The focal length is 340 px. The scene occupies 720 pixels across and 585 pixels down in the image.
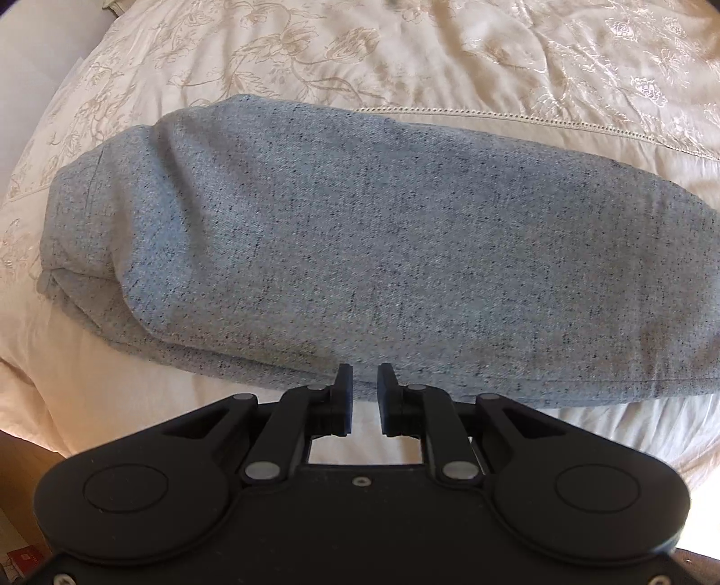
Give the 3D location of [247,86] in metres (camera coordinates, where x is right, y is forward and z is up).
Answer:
(-0.114, 0.263, 0.202)

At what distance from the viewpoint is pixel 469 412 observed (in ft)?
0.304

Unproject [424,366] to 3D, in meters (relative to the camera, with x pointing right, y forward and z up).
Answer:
(0.034, 0.183, -0.042)

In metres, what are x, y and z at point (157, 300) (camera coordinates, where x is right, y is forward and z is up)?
(-0.151, 0.208, -0.005)

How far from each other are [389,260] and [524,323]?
0.300 feet

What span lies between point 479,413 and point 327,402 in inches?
1.88

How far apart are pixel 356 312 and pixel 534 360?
0.364ft

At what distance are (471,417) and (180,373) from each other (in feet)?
0.652

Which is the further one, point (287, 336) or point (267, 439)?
point (287, 336)

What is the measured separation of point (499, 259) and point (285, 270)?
13.3cm

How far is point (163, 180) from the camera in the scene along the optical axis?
0.734ft

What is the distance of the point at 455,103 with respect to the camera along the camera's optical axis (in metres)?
0.222

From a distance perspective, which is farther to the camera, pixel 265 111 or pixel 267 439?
pixel 265 111

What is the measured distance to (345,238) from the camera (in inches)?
8.12

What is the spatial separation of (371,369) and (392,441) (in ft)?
0.150

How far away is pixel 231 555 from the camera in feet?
0.120

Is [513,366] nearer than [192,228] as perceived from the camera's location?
Yes

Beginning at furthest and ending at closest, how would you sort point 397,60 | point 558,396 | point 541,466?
1. point 397,60
2. point 558,396
3. point 541,466

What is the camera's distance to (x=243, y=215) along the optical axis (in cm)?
21.2

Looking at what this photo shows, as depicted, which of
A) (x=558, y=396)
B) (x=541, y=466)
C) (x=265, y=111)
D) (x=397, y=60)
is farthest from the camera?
(x=397, y=60)

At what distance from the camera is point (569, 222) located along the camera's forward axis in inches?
7.28

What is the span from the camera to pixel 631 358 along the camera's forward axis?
0.535 ft

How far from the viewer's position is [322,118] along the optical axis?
205 mm
